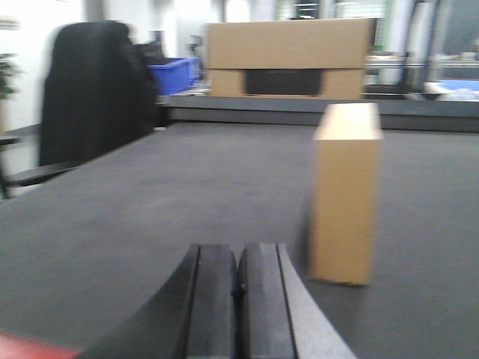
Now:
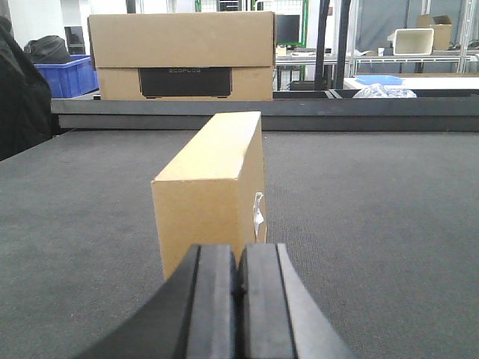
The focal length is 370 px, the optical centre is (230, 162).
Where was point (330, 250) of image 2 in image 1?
[423, 219]
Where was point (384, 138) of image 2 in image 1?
[472, 139]
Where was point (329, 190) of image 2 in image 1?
[419, 177]
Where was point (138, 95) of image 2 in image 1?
[241, 92]
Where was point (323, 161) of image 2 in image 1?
[412, 155]
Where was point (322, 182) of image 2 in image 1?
[413, 171]
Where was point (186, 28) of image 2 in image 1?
[287, 35]
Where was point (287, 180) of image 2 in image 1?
[379, 168]
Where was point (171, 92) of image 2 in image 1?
[268, 90]
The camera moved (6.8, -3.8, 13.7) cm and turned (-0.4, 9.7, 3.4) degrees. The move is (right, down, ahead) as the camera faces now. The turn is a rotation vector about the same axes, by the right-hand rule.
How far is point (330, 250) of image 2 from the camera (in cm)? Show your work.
In image 1: (423, 219)
Lens distortion: small
Corrected for the turn = (423, 219) rotated by (0.4, -9.7, -3.4) degrees = (352, 204)
Shift in y = 204 - 250 = -46 px
Pixels from centre = 204 - 162 = 42 px
Depth = (focal length × move down - pixels from centre × move ahead) / shift = (370 × (-3.8) - 42 × 13.7) / (-46) = (-1406 - 575.4) / (-46) = -1981.4 / (-46) = 43.1 cm
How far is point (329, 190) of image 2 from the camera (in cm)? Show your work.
In image 1: (419, 177)
Lens distortion: small
Corrected for the turn = (419, 177) rotated by (0.4, -9.7, -3.4) degrees = (346, 165)
Shift in y = 165 - 190 = -25 px
Pixels from centre = 165 - 162 = 3 px
Depth = (focal length × move down - pixels from centre × move ahead) / shift = (370 × (-3.8) - 3 × 13.7) / (-25) = (-1406 - 41.1) / (-25) = -1447.1 / (-25) = 57.9 cm
